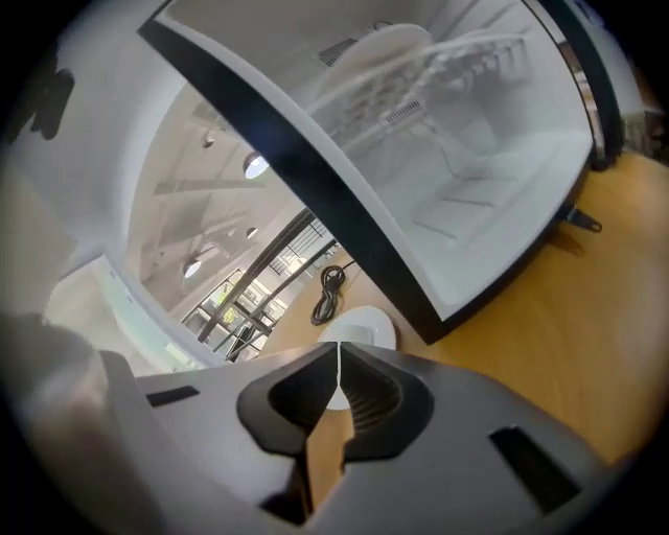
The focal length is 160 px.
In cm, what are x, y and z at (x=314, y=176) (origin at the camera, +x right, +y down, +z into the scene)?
(-1.1, -4.1, 6.7)

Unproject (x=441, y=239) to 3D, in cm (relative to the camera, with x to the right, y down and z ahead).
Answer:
(11.3, -2.8, 15.5)

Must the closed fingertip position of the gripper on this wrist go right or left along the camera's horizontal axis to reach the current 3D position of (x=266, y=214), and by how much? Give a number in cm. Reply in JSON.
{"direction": "left", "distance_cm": 248.1}

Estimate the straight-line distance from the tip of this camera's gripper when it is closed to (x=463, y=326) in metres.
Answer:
0.129

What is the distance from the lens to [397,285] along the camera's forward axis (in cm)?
9.1

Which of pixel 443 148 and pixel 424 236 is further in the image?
pixel 443 148

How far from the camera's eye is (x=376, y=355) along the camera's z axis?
8.1 centimetres

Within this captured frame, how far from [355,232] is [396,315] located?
6.31 inches

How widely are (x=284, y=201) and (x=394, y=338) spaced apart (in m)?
5.382

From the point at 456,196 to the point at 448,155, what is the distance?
109 mm

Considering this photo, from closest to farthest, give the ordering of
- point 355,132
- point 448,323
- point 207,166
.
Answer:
point 448,323 < point 355,132 < point 207,166

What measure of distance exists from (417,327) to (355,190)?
10.3cm

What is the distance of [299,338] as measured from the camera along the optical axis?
32.9 centimetres

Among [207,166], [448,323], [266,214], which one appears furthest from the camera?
[266,214]

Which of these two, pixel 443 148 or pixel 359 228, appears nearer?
pixel 359 228

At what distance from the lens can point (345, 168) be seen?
66mm

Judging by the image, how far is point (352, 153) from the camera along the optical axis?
0.742 feet

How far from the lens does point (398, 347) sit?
0.160 m

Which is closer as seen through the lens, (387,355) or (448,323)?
(387,355)

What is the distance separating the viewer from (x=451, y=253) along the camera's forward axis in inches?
5.20

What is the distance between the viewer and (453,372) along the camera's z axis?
0.180ft

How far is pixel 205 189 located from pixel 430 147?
4279 mm

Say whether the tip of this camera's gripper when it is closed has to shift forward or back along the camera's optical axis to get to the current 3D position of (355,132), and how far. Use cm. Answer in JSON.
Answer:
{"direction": "forward", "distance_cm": 10.7}

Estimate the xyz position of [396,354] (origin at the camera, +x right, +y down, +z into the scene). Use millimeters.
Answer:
(33, 51, 80)

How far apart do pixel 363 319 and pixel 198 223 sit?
498.1 cm

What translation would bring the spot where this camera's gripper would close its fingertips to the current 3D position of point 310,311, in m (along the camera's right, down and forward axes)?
(-0.063, 0.066, 0.283)

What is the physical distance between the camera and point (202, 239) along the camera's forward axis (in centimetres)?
352.6
